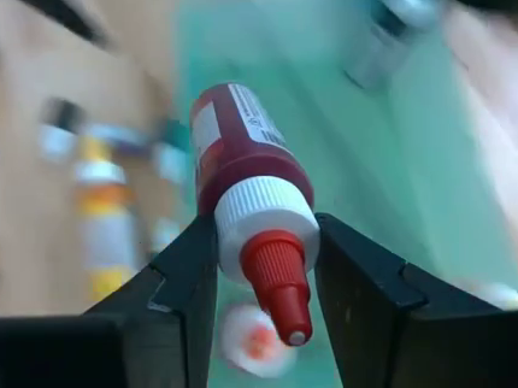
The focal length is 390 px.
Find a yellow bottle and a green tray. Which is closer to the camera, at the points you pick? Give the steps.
Yellow bottle: at (110, 236), depth ≈ 25.3 cm
Green tray: at (383, 142), depth ≈ 31.6 cm
Compare the depths: 25.3 < 31.6
Closer to the camera: yellow bottle
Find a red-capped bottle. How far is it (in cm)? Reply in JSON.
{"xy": [254, 188], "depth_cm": 10.0}
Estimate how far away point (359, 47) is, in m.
0.30
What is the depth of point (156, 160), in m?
0.30
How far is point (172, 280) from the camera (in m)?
0.07
